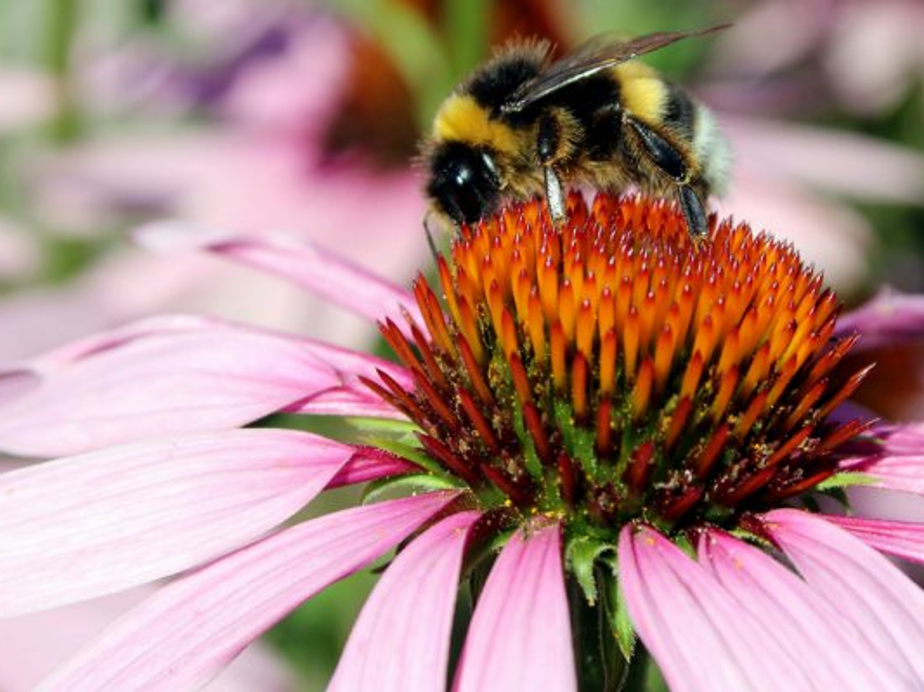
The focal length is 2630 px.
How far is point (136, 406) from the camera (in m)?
0.15
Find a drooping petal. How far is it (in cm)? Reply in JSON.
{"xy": [169, 387], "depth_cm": 15.2}
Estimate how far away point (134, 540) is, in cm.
13.6
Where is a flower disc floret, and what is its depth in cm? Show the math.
Position in the image: (623, 366)
Edge pixels: (390, 346), (855, 387)
Apparent size = √((855 - 390)² + (387 - 346)²) = 467 px
True size ≈ 2.6 cm
Distance from the camera = focal length · true size / apparent size = 2630 · 2.6 / 467 = 14.6 cm
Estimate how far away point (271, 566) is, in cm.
13.5
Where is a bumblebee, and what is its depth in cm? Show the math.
Position in the image: (574, 130)
Edge pixels: (425, 141), (716, 127)
Apparent size = √((716 - 425)² + (141 - 127)²) = 291 px
True size ≈ 1.8 cm
Distance from the camera = focal length · true size / apparent size = 2630 · 1.8 / 291 = 16.3 cm
